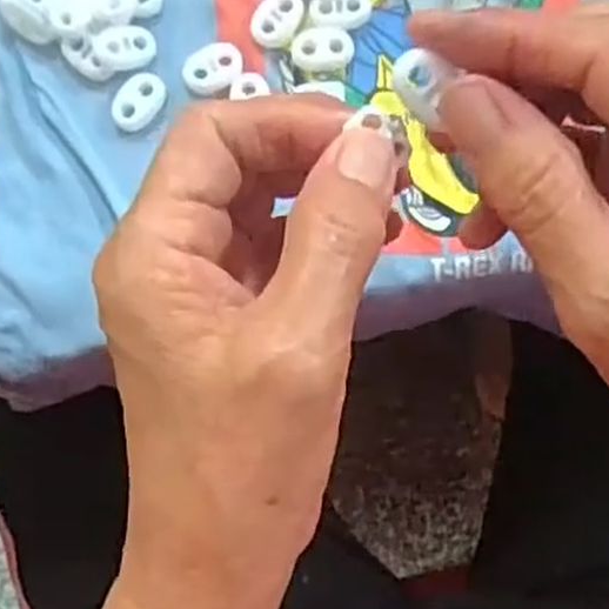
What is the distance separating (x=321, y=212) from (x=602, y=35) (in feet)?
0.243

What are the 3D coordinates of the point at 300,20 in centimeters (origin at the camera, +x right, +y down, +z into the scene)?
(-0.1, -10.5, 33.5)

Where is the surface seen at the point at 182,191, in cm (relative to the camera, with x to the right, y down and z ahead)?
(-2.9, -2.7, 21.9)

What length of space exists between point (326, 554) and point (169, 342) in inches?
11.72

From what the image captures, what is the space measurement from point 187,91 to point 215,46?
2.0cm

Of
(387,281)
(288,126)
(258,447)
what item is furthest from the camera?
(387,281)

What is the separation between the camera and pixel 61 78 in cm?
34.4

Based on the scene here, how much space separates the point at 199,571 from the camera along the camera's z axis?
20.6 cm

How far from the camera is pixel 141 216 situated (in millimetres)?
217

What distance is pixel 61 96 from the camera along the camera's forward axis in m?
0.343

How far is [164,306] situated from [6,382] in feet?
0.510

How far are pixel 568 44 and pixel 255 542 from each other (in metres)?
0.135

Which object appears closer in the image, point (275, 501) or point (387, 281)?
point (275, 501)

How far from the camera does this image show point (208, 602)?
0.683 ft

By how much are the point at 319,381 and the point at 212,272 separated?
1.56 inches

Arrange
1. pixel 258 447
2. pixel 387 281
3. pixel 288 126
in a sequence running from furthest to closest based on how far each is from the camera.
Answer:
pixel 387 281, pixel 288 126, pixel 258 447

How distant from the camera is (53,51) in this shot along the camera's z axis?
13.58 inches

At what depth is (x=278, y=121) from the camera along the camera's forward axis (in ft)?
0.743

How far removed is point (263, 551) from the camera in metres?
0.211

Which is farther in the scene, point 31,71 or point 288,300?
point 31,71

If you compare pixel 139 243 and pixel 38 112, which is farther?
pixel 38 112

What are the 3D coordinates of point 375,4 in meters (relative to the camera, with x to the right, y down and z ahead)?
(0.027, -0.112, 0.337)

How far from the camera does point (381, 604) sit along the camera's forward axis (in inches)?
18.20
